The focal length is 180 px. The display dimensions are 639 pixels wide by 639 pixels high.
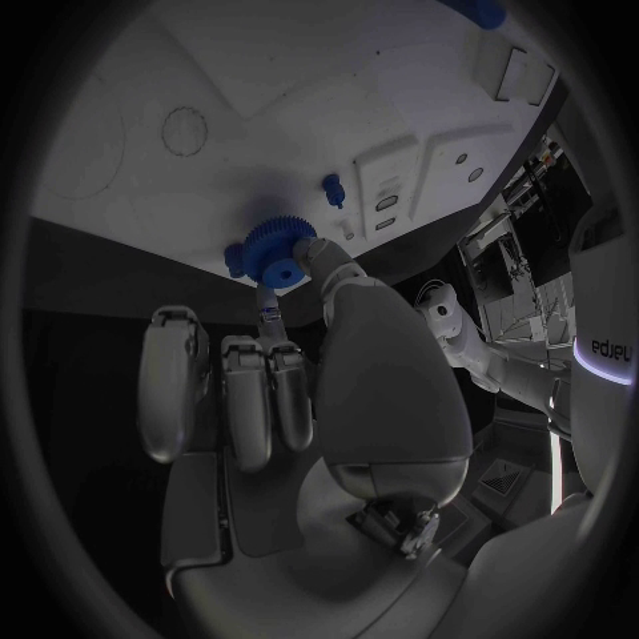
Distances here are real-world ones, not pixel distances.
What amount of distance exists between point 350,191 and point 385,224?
0.247 feet

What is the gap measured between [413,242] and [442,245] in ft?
0.542

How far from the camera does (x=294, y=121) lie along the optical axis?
75mm

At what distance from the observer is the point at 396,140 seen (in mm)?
99

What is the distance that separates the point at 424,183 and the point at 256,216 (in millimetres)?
163

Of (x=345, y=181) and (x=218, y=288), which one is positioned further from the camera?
(x=218, y=288)

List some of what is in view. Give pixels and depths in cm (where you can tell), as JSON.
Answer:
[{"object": "board", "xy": [266, 108]}, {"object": "gear", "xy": [276, 252]}, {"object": "small blue peg", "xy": [330, 191], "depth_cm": 12.1}]

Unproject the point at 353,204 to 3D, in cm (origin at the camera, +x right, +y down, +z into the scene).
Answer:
(3.7, -8.9, 15.9)

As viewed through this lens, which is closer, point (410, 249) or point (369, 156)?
point (369, 156)

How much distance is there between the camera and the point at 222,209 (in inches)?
4.32

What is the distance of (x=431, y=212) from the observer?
0.677 ft

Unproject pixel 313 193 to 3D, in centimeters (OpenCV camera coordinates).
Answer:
(-0.1, -8.1, 13.2)

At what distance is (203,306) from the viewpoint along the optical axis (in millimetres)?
237

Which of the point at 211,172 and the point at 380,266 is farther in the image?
the point at 380,266

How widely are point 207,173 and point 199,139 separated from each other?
0.80 inches

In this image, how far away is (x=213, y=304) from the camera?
0.810 ft

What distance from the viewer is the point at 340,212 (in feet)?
0.540

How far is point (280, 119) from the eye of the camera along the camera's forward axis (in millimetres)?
71
